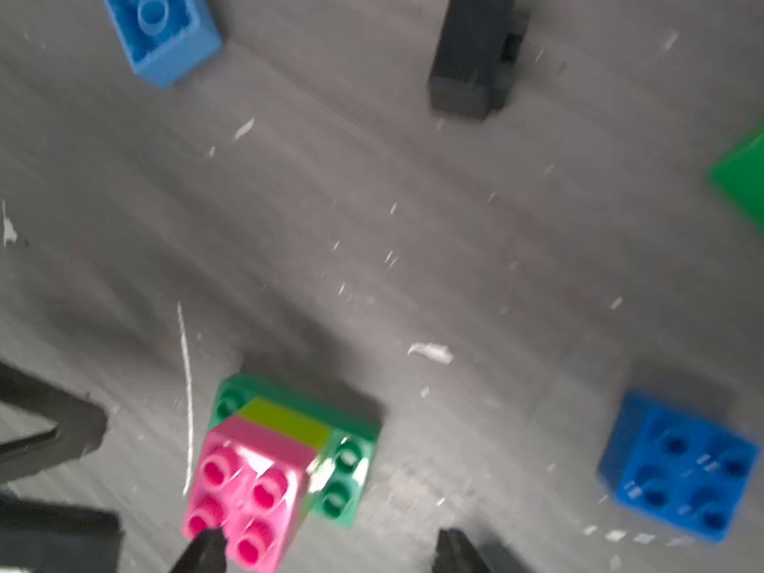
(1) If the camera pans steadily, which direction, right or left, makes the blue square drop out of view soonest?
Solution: Left
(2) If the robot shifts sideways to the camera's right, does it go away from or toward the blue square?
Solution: Toward
